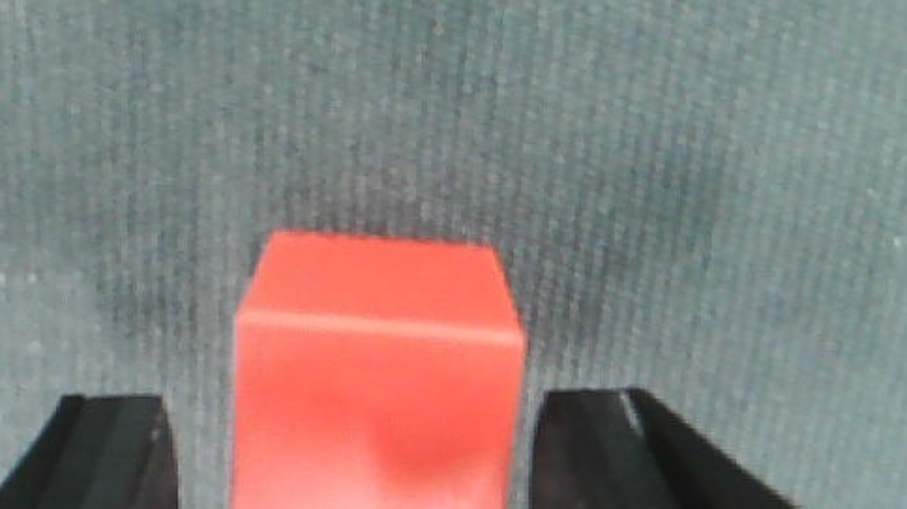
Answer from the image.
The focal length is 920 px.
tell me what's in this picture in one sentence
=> a bright red block sits between two dark gripper fingers over a grey-green ribbed surface.
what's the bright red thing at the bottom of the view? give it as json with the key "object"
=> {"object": "block"}
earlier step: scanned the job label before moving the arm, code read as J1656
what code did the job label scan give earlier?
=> it was J1656
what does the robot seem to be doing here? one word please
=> grasping
